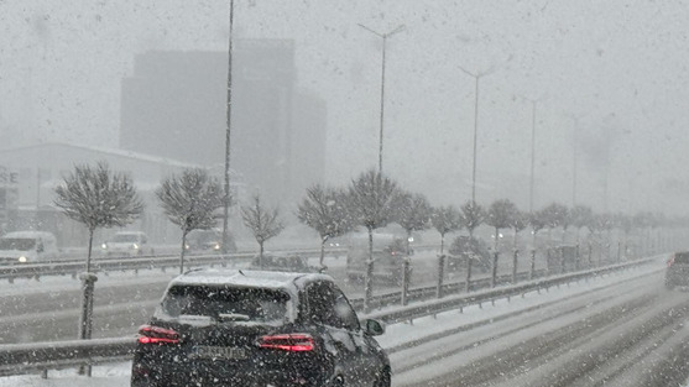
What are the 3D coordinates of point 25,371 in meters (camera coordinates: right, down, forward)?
(-3.51, 1.96, 14.95)

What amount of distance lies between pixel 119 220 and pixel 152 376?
82.6 feet

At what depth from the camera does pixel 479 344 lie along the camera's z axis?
26571mm

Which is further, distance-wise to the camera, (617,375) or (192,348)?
(617,375)

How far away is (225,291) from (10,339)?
13492 mm

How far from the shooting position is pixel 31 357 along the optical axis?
14.8m

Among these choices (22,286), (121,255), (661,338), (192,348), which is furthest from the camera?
(121,255)

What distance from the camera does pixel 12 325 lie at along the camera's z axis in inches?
1062

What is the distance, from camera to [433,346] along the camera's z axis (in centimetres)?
2601

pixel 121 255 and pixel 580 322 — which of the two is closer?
pixel 580 322

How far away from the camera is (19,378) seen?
54.3 feet

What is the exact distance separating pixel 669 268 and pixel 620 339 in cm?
2560

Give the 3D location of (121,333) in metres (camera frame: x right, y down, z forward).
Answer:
(-4.33, 2.72, 26.53)

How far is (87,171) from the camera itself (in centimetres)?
3451

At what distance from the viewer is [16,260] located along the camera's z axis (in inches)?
1972

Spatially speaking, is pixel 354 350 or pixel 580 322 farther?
pixel 580 322

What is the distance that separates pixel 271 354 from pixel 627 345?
16.9m

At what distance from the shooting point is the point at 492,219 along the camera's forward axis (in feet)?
243

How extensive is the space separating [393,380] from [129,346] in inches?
175

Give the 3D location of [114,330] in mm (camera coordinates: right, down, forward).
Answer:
(-4573, 2727, 27122)

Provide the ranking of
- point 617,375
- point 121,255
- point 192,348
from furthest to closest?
point 121,255 → point 617,375 → point 192,348

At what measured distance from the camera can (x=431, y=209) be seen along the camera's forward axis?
6702 cm

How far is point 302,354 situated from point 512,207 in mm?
66919
